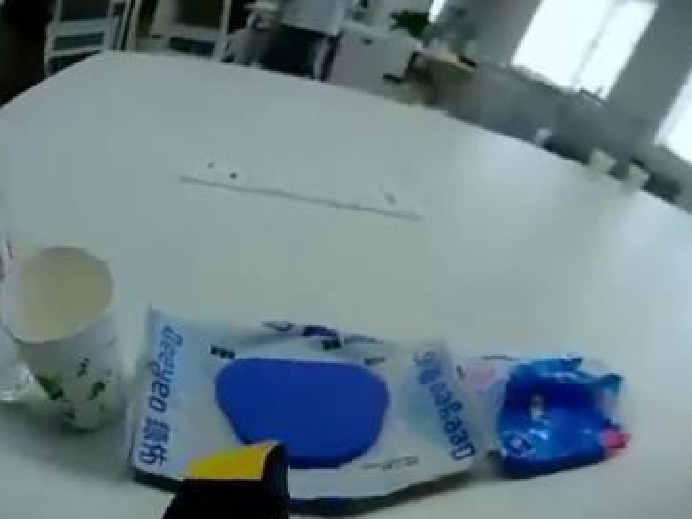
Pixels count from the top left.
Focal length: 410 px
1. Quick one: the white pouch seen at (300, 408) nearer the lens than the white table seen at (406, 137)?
Yes
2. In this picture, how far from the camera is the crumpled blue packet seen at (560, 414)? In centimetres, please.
26.1
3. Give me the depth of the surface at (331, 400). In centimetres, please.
24.1
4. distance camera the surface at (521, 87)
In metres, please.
1.979
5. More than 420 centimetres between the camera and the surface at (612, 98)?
No
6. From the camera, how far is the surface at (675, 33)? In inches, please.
73.1
